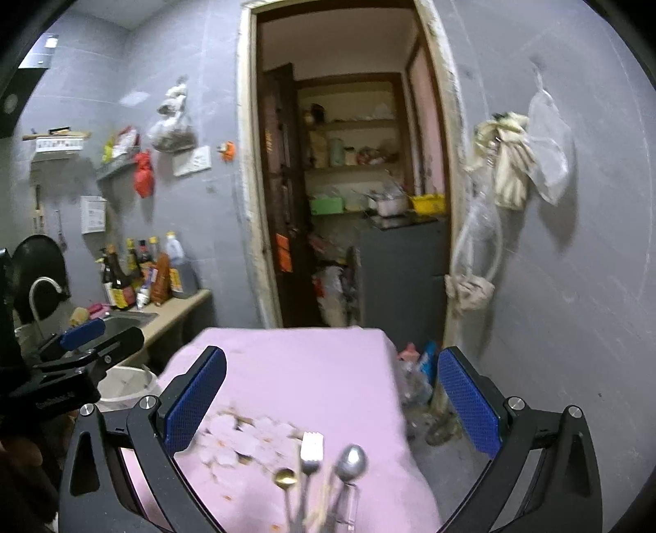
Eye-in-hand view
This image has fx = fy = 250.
The camera's distance to the fork at (310, 449) comes out to 289 millimetres.
In camera coordinates, the point at (382, 364) has a depth of 461 millimetres.
Depth comparison of the point at (390, 228) and the table at (369, 383): the farther is the point at (390, 228).
In camera coordinates, the small gold spoon at (286, 478) has a depth of 228 millimetres.
The photo places the silver spoon at (351, 460) at a depth of 252 millimetres.
The camera is separated from the point at (263, 86) by 780 millimetres.
Between the point at (417, 297) and the point at (536, 193), the one more in the foreground is the point at (536, 193).
The table at (369, 383) and the silver spoon at (351, 460) are 173 millimetres apart.
